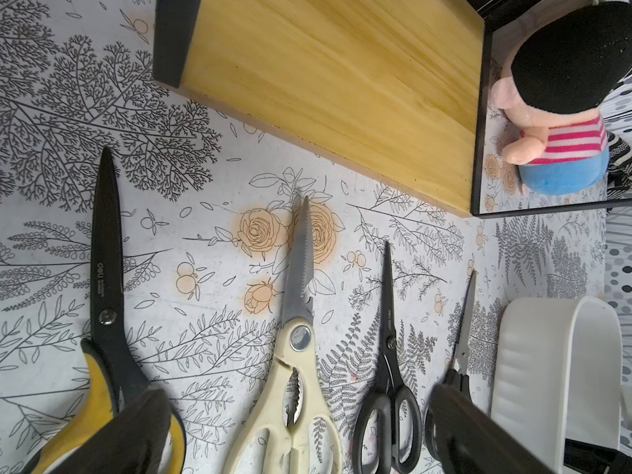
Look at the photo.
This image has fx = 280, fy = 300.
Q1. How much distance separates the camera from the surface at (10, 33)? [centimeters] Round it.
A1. About 11 cm from the camera.

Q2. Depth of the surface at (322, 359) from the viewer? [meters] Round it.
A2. Close to 0.20 m.

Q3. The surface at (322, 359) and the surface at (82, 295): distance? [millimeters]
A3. approx 148 mm

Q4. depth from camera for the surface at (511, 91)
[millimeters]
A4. Roughly 316 mm.

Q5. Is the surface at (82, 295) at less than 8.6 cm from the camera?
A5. Nope

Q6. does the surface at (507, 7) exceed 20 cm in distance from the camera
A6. Yep

